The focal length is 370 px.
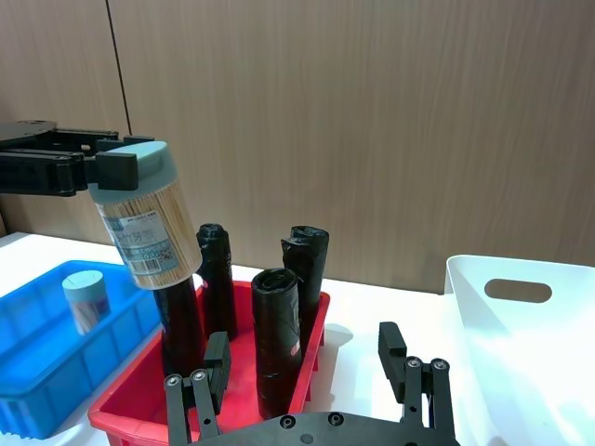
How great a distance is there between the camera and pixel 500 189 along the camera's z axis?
0.51 metres

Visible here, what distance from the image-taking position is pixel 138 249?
0.21 metres

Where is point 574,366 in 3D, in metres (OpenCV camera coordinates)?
(0.336, 0.173, 0.438)

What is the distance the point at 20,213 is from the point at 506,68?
1.00m

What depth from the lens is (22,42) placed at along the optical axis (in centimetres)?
67.4

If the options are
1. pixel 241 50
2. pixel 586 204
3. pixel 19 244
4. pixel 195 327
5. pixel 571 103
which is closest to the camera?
pixel 195 327

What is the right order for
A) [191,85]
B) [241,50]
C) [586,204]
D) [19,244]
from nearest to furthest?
[586,204] < [241,50] < [191,85] < [19,244]

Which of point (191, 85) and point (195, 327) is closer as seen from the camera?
point (195, 327)

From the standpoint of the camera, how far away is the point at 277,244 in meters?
0.67

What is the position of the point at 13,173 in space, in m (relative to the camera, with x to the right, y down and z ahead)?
(-0.127, -0.022, 0.163)

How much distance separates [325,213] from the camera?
614 mm

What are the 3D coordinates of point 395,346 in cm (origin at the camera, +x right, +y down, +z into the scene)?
(3.9, 4.8, 14.3)

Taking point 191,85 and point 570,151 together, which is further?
point 191,85

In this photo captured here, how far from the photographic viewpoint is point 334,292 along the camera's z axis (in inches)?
24.39

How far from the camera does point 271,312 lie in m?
0.32

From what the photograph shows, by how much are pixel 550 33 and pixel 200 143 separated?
52.3 cm

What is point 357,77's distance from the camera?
1.714ft

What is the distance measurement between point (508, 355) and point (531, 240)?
0.17m

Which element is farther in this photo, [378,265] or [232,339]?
[378,265]

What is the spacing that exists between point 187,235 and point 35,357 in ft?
1.32

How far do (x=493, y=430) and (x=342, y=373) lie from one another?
22.9 centimetres

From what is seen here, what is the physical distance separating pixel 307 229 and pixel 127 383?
24.5cm

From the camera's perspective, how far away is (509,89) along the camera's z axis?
0.47 m
